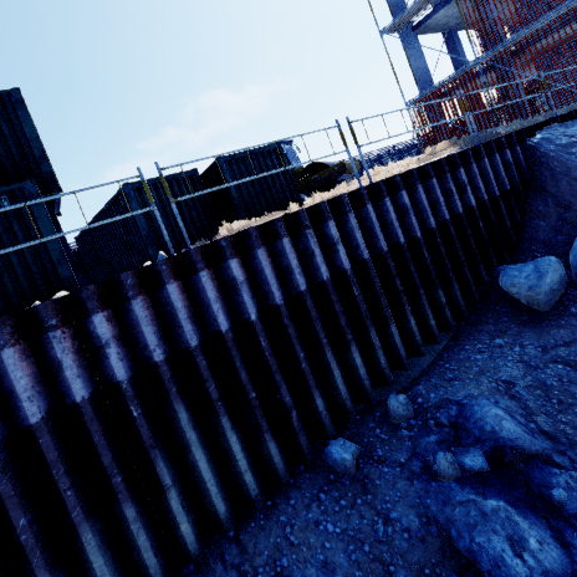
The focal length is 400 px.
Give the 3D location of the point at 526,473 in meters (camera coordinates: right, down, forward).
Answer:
(2.94, 2.29, 5.39)

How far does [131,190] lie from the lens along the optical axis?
10.4 metres

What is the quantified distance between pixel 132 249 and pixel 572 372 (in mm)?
10576

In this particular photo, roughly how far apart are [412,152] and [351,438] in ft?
87.4

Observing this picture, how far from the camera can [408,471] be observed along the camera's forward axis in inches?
224

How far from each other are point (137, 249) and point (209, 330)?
677cm

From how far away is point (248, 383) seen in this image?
5.71m

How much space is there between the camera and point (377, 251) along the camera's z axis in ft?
24.5

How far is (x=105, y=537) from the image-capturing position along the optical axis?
4633 millimetres

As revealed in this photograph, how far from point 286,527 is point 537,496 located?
309 centimetres

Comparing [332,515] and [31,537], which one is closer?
[31,537]

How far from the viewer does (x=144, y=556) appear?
477cm

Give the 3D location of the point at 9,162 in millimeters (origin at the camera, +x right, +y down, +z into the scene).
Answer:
(-6419, -2907, 8439)

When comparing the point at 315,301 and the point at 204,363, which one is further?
the point at 315,301

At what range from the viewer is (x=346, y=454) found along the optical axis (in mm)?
5932

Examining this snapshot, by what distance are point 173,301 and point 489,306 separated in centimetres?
647

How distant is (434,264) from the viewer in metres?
8.38

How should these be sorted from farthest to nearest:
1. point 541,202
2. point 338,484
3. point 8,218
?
point 541,202 > point 8,218 > point 338,484

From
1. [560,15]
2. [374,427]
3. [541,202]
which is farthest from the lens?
[560,15]

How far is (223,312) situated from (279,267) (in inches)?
49.5

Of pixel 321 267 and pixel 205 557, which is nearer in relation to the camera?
pixel 205 557

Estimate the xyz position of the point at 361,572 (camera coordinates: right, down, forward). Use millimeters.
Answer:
(811, 3272, 4863)

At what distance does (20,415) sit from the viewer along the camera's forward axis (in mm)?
4224
